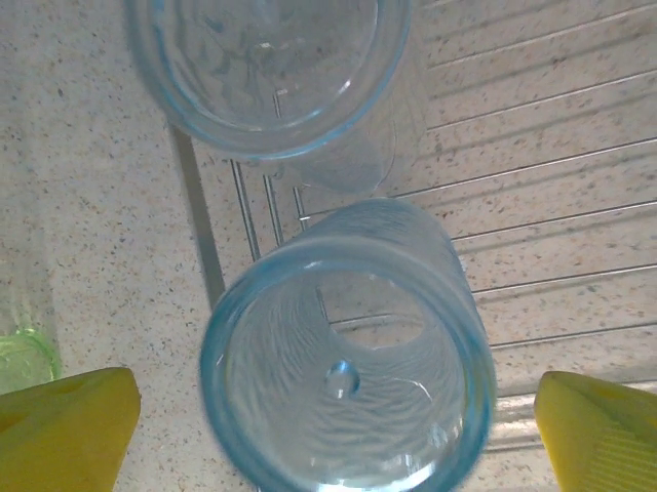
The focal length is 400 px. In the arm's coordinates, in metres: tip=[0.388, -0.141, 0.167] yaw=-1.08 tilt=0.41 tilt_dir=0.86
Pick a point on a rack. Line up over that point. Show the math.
Rack: pixel (554, 164)
Going straight down, the gripper lands at: (375, 278)
Gap right in the image ≈ 0.099 m
Gap up in the image ≈ 0.068 m
Image right, in the arm's axes = (cos(yaw), sin(yaw)) = (cos(-1.08), sin(-1.08)) = (0.471, -0.882)
Image up, in the arm's axes = (-sin(yaw), cos(yaw)) = (0.882, 0.471)
Move = gap right · image right + gap up · image up = 0.099 · (0.471, -0.882) + 0.068 · (0.882, 0.471) = (0.107, -0.055) m
New position = tip + move = (0.388, -0.141) + (0.107, -0.055) = (0.495, -0.196) m
Length of the move = √(0.107² + (-0.055)²) = 0.120 m
Lined up before the move (within 0.02 m)? 0.120 ≥ 0.02, so no
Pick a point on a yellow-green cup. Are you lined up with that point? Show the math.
Yellow-green cup: pixel (21, 354)
Going straight down, the gripper lands at: (375, 278)
Gap right in the image ≈ -0.259 m
Gap up in the image ≈ -0.064 m
Image right, in the arm's axes = (cos(yaw), sin(yaw)) = (cos(-1.08), sin(-1.08)) = (0.471, -0.882)
Image up, in the arm's axes = (-sin(yaw), cos(yaw)) = (0.882, 0.471)
Move = gap right · image right + gap up · image up = -0.259 · (0.471, -0.882) + (-0.064) · (0.882, 0.471) = (-0.178, 0.198) m
New position = tip + move = (0.388, -0.141) + (-0.178, 0.198) = (0.210, 0.057) m
Length of the move = √((-0.178)² + 0.198²) = 0.266 m
Lined up (within 0.02 m)? 0.266 ≥ 0.02, so no
